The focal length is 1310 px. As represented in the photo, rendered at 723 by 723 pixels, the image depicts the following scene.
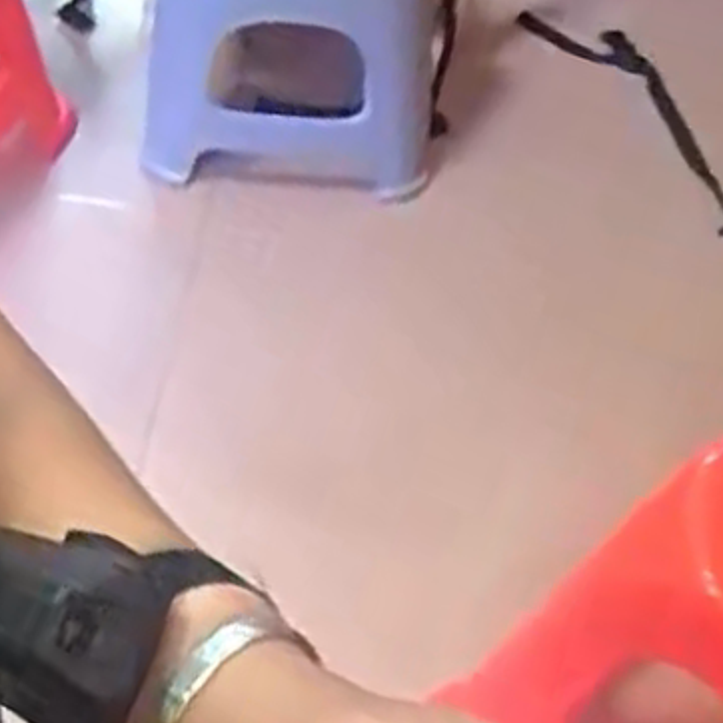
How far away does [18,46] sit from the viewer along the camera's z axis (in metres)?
1.297

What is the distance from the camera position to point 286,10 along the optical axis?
47.17 inches

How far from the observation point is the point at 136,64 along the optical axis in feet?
5.097

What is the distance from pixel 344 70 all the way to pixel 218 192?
0.200m

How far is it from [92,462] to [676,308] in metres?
1.177

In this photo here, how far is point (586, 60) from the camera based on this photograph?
1545 millimetres

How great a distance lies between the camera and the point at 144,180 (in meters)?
1.380

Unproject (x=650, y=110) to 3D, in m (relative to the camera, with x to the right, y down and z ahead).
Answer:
(0.338, -0.294, 1.527)

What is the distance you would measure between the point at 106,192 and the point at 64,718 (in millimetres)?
1108

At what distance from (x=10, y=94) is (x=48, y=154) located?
0.242ft

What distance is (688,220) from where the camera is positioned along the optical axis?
1481 mm

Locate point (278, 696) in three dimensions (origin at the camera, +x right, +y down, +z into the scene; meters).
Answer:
(-0.020, 0.079, 0.318)

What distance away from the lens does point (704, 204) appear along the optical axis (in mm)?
1483

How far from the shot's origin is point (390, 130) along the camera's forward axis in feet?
4.462

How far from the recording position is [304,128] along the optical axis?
1.356 metres

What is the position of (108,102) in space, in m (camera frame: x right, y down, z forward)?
(-0.314, -0.321, 1.592)

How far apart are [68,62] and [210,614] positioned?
1.301 m

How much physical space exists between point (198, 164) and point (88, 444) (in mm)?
1052
